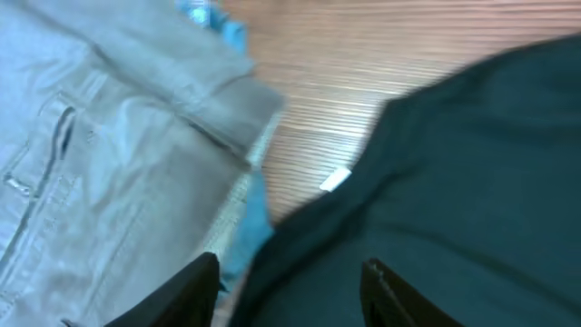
The z-distance from the camera to pixel (525, 45) is 25.9cm.
The distance from the camera to pixel (330, 209) comes out to 25.5cm.
The distance from the camera to pixel (34, 172) comes out to 17.2cm.
